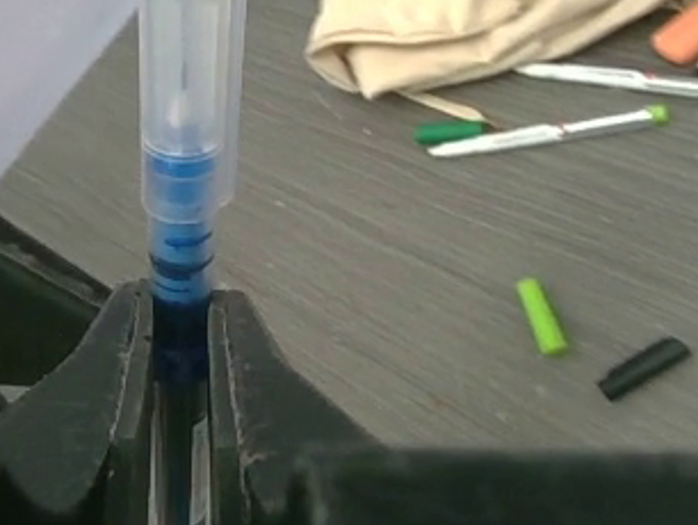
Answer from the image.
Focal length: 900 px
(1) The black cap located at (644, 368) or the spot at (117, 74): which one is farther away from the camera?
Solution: the spot at (117, 74)
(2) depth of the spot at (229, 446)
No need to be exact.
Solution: ~8 centimeters
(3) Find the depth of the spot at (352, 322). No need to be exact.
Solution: ~53 centimeters
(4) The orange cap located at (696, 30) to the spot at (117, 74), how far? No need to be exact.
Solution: ~44 centimeters
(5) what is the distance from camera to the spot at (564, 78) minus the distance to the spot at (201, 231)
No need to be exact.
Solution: ~42 centimeters
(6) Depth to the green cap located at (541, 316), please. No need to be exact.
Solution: ~47 centimeters
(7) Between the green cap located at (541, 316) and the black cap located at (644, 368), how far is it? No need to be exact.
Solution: ~5 centimeters
